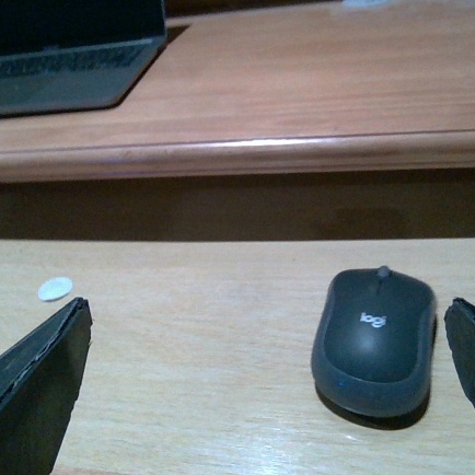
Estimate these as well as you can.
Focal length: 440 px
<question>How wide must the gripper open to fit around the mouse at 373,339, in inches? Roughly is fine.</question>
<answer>2 in</answer>
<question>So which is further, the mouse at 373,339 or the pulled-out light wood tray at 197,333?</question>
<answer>The pulled-out light wood tray</answer>
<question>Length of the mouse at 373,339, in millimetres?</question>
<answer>80 mm</answer>
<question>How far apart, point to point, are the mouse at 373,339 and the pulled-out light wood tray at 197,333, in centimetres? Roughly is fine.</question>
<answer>11 cm</answer>
